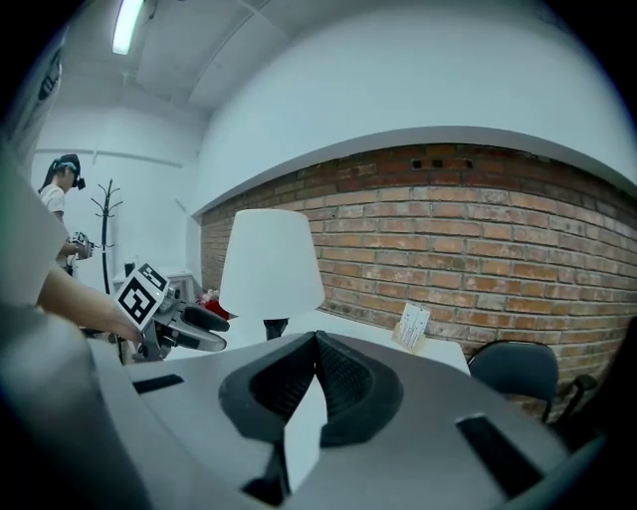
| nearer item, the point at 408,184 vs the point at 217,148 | point at 408,184 |
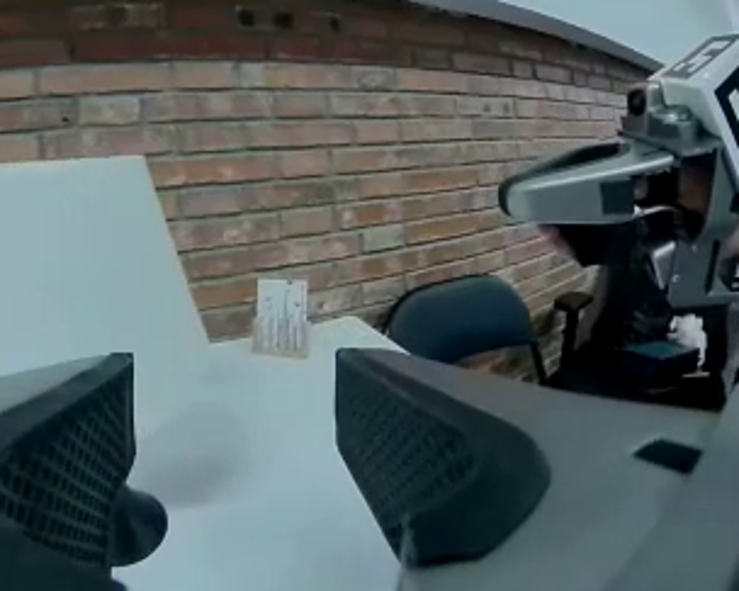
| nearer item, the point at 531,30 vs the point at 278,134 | point at 278,134 |
